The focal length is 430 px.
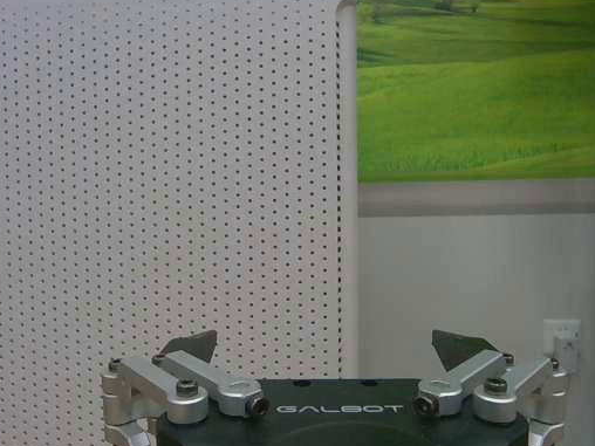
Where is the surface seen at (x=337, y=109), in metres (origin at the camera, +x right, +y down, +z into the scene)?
(0.048, -0.138, 0.519)

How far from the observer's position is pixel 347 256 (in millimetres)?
514

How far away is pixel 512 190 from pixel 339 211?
22.50 inches

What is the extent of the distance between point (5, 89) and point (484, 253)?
89.9cm

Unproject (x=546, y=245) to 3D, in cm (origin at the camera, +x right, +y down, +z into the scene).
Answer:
(53.2, 4.8, 91.9)

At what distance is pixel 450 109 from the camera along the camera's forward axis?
92.1 centimetres

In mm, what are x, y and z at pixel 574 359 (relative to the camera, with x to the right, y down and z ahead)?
(581, 288, 900)

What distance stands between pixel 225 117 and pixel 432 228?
584 mm

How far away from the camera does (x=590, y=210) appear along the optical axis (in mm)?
910

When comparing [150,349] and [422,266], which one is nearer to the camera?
[150,349]

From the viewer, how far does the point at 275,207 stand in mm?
511

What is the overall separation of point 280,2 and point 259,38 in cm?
5.0

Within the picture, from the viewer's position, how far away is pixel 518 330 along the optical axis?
93.0 cm

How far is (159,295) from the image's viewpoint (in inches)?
20.31

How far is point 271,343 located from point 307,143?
244mm

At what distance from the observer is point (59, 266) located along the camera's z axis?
1.697 feet

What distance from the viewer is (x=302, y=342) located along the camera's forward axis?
1.675 feet

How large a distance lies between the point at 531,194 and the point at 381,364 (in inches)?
19.30

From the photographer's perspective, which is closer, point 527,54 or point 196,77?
point 196,77

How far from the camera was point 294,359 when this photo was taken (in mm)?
511
